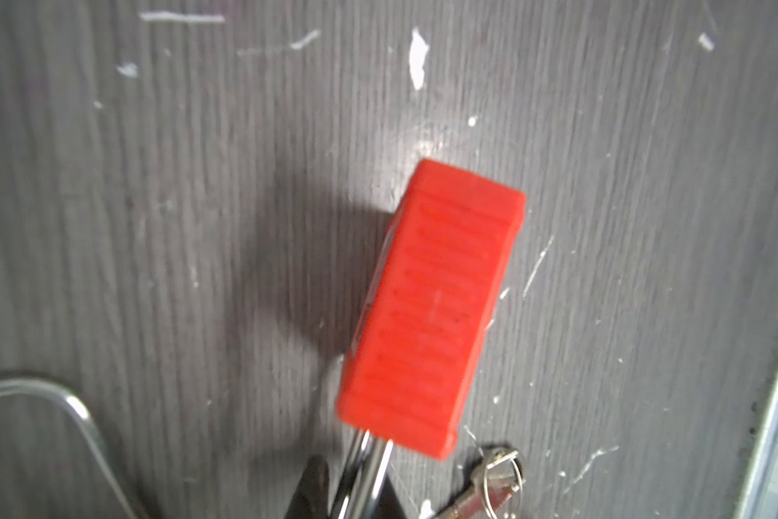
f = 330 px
Operator: For alignment with the key, what lateral step should the arm take? Reply in plain English.
Robot: The lateral shift required before the jaws line up with the key is 0.057 meters right.
Operator: For the hand to aim right at the key, up or down according to its camera? Reply in plain English.
Robot: For the jaws to point directly at the key, the camera frame direction is down.
